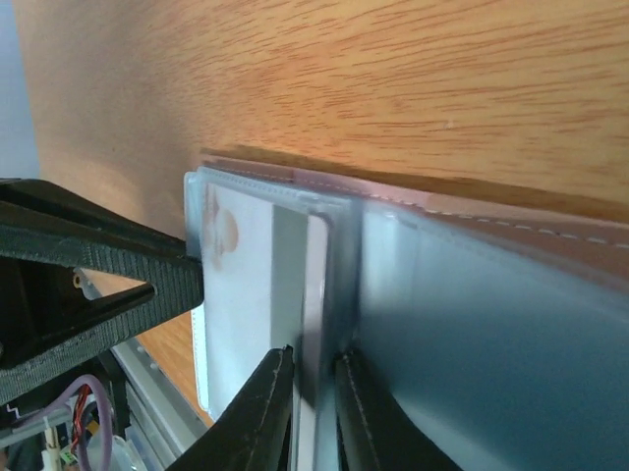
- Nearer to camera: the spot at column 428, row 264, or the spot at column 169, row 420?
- the spot at column 428, row 264
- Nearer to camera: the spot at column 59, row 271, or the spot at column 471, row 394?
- the spot at column 471, row 394
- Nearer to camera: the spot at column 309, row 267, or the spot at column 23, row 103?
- the spot at column 309, row 267
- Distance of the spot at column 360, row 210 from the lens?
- approx. 3.2 inches
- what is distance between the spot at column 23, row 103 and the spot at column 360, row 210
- approx. 24.2 inches
